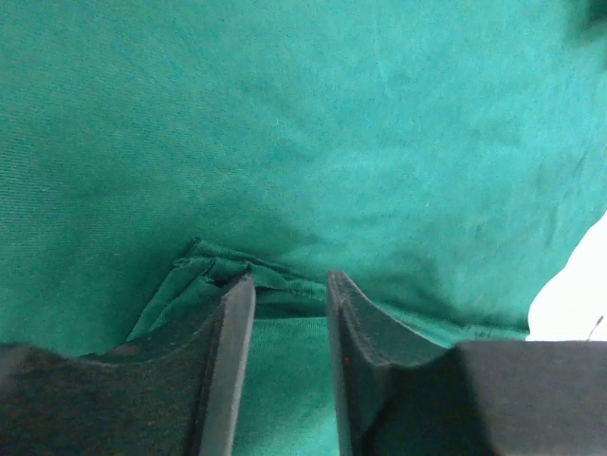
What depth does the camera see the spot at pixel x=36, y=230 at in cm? 10 centimetres
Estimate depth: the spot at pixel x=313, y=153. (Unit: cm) 14 centimetres
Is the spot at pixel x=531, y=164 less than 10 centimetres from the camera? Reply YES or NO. NO
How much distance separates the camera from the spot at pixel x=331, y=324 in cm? 13 centimetres
